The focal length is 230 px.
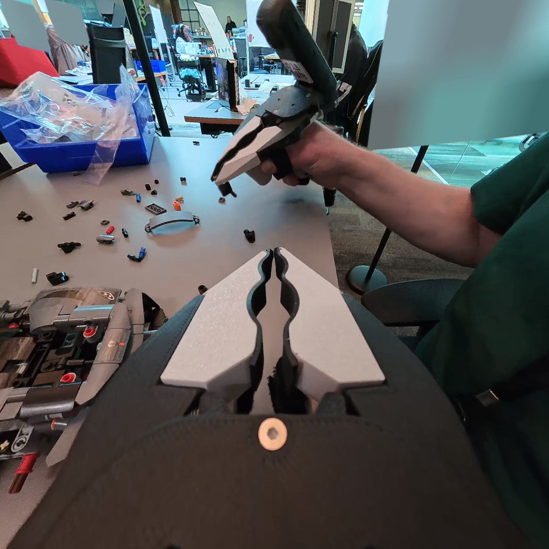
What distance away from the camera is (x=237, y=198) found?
15.06 inches

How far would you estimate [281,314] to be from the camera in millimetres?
221

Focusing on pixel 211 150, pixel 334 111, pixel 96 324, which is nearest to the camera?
pixel 96 324

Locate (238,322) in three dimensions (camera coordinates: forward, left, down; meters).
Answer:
(0.082, 0.013, 0.017)

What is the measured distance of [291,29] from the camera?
22.3cm

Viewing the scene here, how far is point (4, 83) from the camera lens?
1.755m

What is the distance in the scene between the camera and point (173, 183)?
0.421 m

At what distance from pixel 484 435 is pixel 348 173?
31.6 cm

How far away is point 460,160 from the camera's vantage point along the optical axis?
2.844 meters

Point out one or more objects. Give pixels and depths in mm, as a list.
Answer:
- black connector (227, 190): 319 mm
- curved panel (172, 221): 306 mm
- part-built grey Lego car (74, 326): 160 mm

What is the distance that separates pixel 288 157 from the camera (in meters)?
0.295

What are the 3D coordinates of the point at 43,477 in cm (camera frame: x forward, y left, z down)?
(13.7, 13.7, 12.0)

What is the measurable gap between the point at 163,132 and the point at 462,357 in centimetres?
172.0

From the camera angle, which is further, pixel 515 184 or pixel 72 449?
pixel 515 184

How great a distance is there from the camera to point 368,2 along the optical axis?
4.200m

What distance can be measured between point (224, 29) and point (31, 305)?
7.068 m

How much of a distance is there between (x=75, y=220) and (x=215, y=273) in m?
0.243

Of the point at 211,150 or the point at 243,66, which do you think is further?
the point at 243,66
